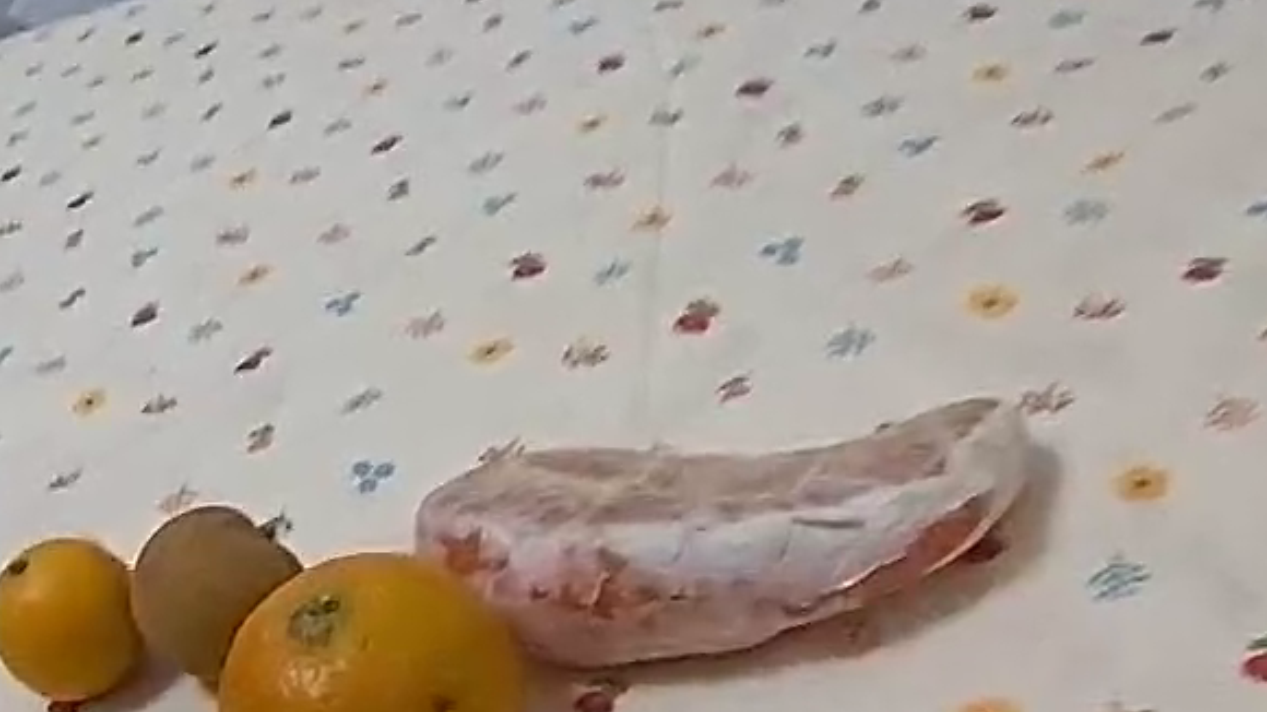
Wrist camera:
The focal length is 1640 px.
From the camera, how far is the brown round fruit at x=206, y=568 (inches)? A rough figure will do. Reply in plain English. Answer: In camera coordinates, the brown round fruit at x=206, y=568 has a depth of 9 in.
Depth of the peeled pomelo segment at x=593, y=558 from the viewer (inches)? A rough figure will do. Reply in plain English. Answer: The depth of the peeled pomelo segment at x=593, y=558 is 8 in.
